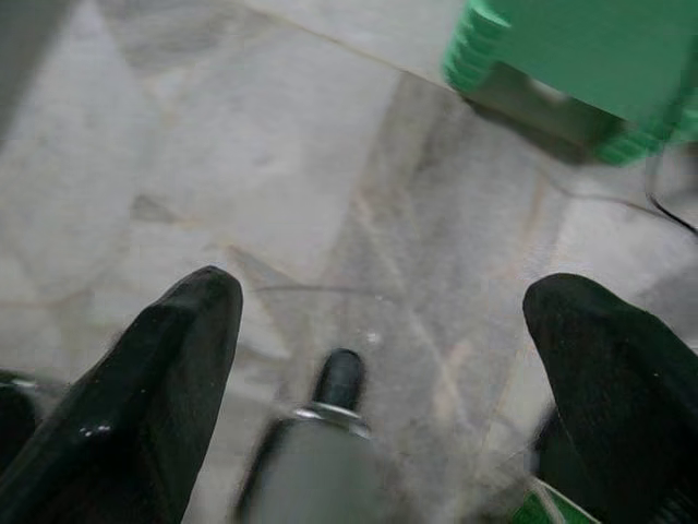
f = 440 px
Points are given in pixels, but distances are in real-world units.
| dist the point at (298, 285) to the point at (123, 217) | 11.5 inches |
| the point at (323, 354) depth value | 26.3 inches |
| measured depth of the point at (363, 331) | 26.4 inches |
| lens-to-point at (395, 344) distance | 26.4 inches |
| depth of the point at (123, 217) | 27.0 inches |
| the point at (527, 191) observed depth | 27.0 inches |
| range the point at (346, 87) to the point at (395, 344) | 16.0 inches |
